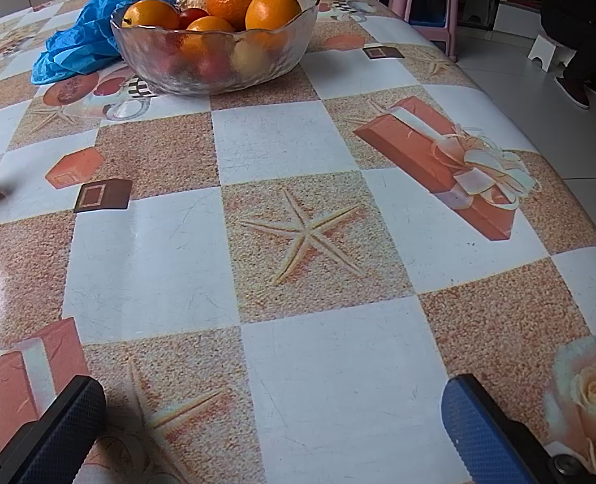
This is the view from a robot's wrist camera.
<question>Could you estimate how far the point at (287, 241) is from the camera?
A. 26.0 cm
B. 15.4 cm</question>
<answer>B. 15.4 cm</answer>
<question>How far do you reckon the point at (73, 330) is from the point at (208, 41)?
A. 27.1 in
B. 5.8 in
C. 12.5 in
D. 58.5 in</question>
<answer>B. 5.8 in</answer>
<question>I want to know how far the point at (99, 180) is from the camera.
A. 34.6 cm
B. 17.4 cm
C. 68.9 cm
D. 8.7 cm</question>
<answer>B. 17.4 cm</answer>
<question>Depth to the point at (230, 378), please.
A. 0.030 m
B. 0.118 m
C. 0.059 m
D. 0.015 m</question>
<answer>B. 0.118 m</answer>
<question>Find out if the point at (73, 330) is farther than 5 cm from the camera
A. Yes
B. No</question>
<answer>A. Yes</answer>
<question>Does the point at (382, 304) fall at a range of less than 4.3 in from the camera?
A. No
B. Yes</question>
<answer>A. No</answer>
